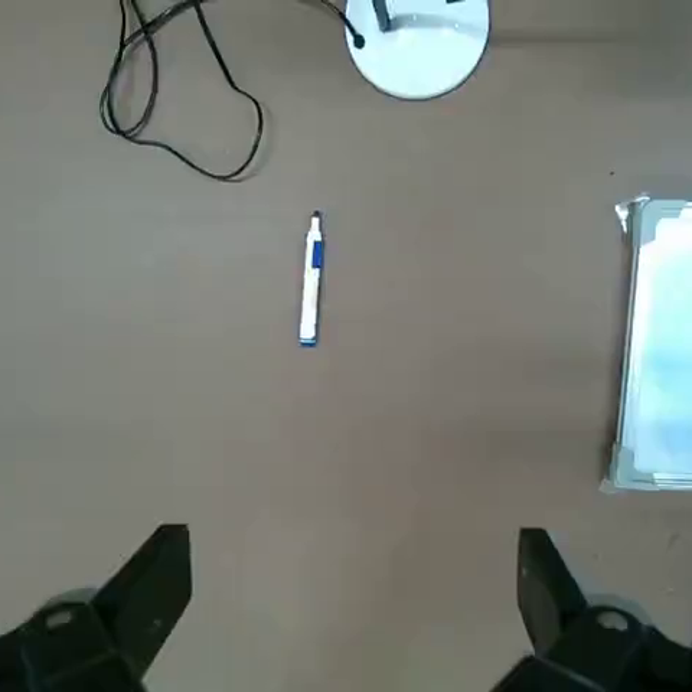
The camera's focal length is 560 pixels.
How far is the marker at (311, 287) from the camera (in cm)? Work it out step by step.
Actual span ≈ 13.5 cm
Edge pixels: (307, 346), (317, 213)
Span in the image = sqrt((317 - 307)^2 + (346 - 213)^2) = 133 px
Distance = focal length * actual span / span in the image = 560 * 13.5 / 133 = 56.8 cm
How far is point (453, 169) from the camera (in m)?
0.557
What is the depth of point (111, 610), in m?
0.106
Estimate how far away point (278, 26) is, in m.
0.544
